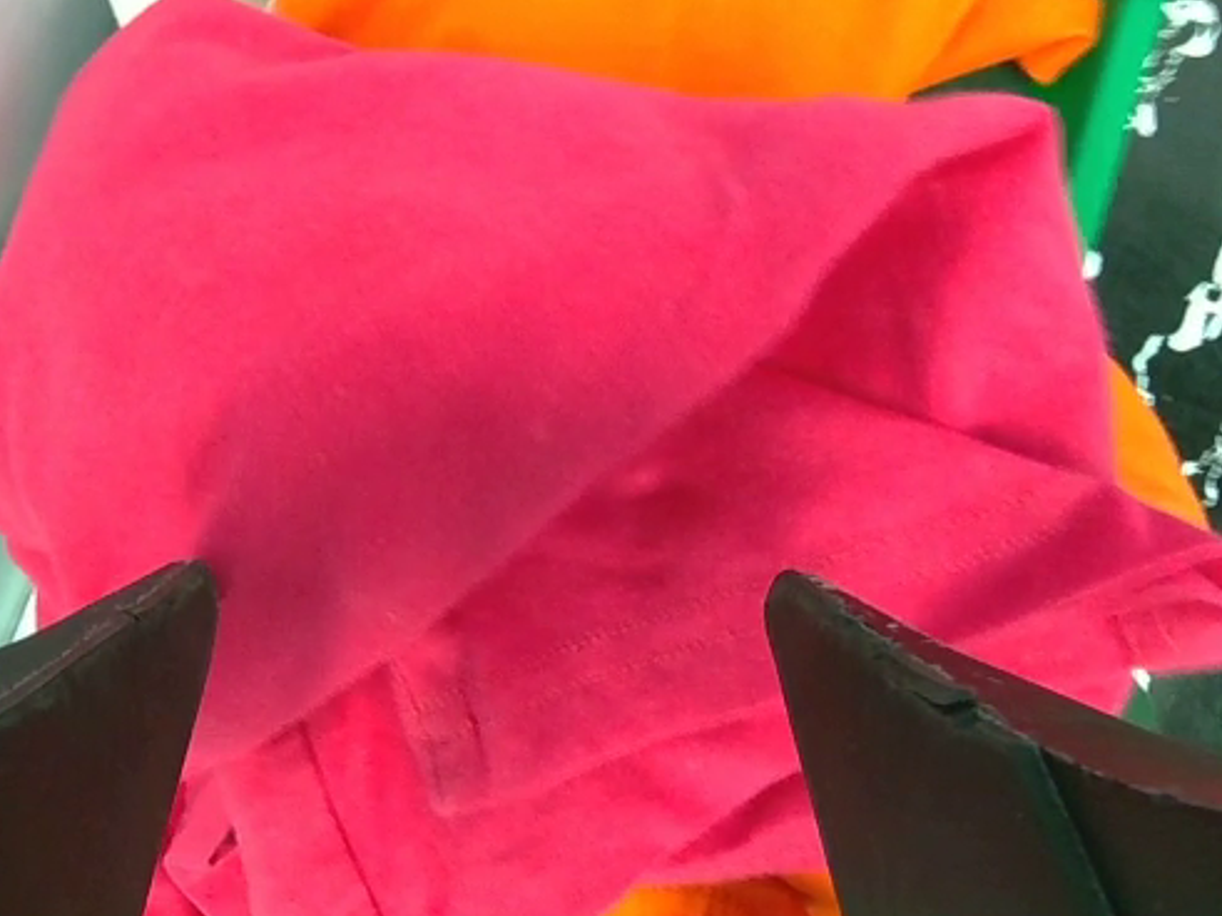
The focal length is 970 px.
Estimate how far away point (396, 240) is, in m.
0.150
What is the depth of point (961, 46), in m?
0.256
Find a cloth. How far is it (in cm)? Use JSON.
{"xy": [496, 362], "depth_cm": 14.2}
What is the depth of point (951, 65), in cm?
25.9
